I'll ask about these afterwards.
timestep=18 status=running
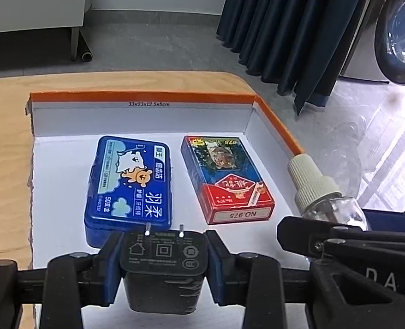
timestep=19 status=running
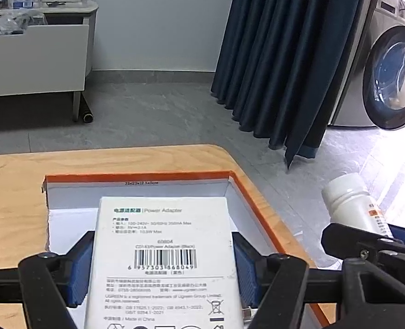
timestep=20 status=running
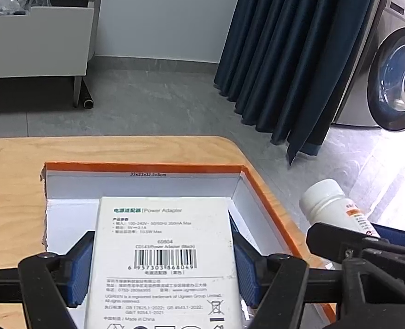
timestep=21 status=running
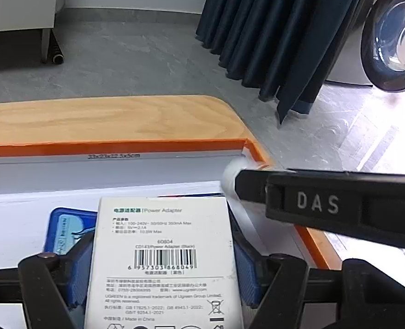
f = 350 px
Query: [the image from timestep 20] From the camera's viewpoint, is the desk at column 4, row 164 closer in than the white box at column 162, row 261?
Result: No.
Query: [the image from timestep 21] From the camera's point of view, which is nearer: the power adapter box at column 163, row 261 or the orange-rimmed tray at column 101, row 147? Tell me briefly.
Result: The power adapter box, by the look of it.
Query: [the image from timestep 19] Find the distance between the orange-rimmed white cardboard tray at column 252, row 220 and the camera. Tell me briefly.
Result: Approximately 39.1 cm.
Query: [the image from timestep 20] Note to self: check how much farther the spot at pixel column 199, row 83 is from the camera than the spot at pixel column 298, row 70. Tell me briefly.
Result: Approximately 49.8 cm.
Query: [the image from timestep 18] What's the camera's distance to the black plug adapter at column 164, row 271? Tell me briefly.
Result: 12.4 cm from the camera.
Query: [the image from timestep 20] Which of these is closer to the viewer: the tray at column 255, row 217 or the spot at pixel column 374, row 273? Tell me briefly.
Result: Should be the spot at pixel column 374, row 273.
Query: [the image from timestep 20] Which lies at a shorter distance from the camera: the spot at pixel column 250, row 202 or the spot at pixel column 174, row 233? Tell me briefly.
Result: Pretty sure it's the spot at pixel column 174, row 233.
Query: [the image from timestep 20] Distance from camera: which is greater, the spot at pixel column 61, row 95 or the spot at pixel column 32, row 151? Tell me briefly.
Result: The spot at pixel column 61, row 95 is further.
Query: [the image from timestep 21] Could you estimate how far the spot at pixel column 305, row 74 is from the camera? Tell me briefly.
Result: The spot at pixel column 305, row 74 sits about 106.9 cm away.
